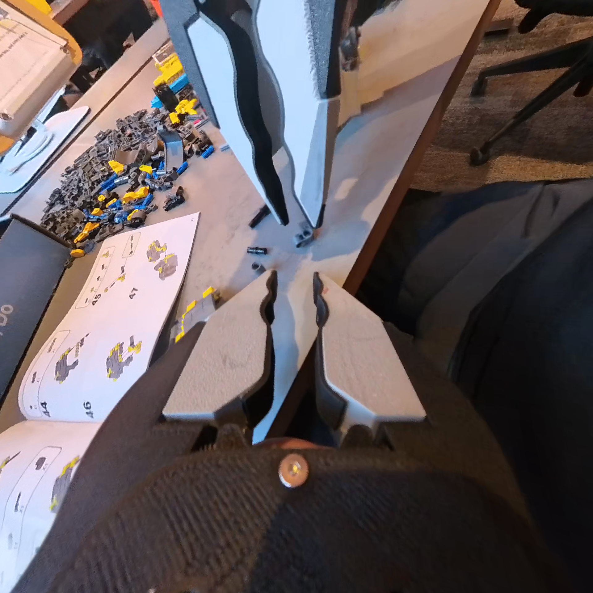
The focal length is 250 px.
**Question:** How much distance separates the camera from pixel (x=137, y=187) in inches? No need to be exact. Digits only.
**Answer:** 12

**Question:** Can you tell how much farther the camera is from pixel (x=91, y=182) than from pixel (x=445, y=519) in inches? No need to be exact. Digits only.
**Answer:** 11

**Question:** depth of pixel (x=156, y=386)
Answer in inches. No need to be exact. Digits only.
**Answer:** 3

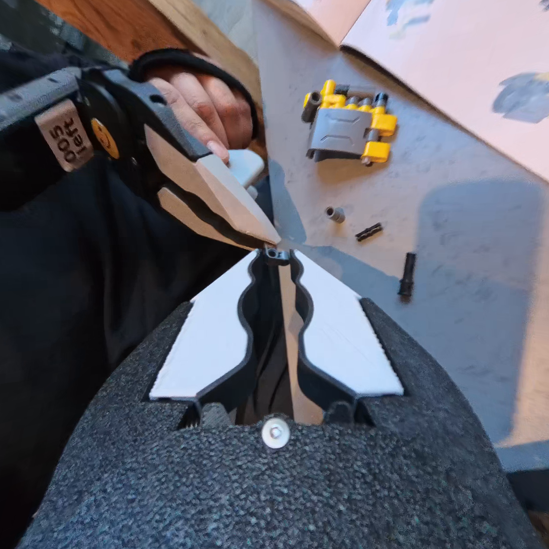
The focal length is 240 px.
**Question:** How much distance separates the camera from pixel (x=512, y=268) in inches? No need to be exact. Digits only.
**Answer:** 4

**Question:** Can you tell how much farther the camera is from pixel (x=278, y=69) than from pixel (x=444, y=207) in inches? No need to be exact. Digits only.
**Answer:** 3

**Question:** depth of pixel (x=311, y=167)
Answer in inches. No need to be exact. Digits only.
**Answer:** 7

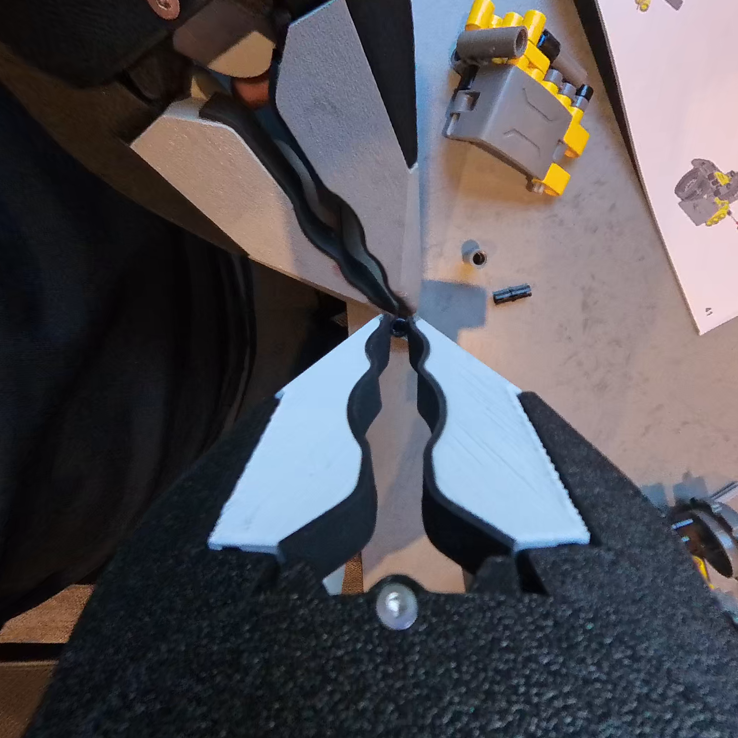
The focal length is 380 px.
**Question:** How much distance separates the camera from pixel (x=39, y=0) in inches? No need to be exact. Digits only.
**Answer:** 3

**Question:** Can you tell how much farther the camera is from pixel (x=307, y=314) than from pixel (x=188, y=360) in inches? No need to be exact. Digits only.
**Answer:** 4

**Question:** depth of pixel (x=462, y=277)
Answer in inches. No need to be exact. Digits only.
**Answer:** 7

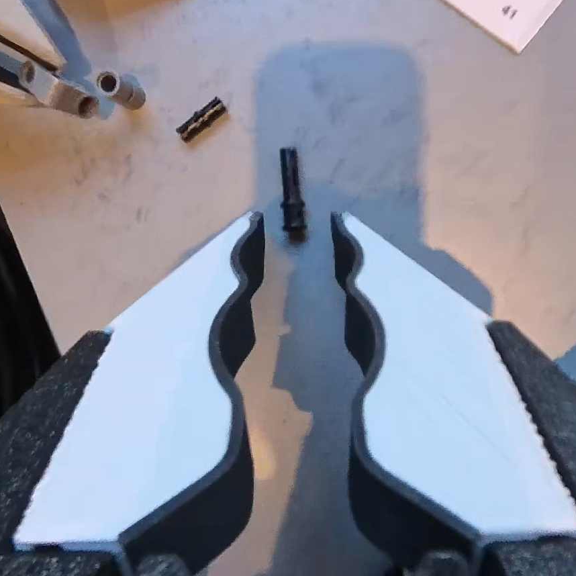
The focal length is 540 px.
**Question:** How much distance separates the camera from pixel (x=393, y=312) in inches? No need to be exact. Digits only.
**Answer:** 4

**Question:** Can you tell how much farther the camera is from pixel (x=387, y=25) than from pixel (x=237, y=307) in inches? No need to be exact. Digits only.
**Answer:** 2

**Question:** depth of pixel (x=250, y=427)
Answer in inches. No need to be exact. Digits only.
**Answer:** 7

